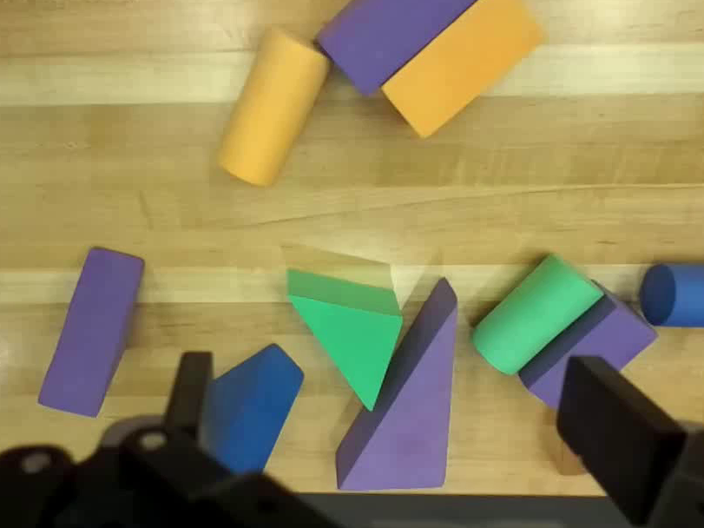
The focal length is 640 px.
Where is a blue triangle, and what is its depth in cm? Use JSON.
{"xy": [255, 404], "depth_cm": 41.2}
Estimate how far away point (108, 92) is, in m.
0.367
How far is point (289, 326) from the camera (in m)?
0.439
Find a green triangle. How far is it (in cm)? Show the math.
Location: (354, 329)
Edges: (320, 346), (394, 292)
Apparent span = √((394 - 320)² + (346 - 292)²) = 92 px
Real span ≈ 6.1 cm
Depth = focal length × real span / apparent span = 640 × 6.1 / 92 = 42.4 cm
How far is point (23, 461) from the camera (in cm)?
10.4
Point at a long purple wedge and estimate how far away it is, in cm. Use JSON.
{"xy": [406, 412], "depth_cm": 41.9}
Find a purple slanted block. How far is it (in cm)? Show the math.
Location: (92, 333)
Edges: (68, 412), (122, 253)
Apparent span = √((122 - 68)² + (412 - 253)²) = 168 px
Real span ≈ 10.5 cm
Depth = focal length × real span / apparent span = 640 × 10.5 / 168 = 40.0 cm
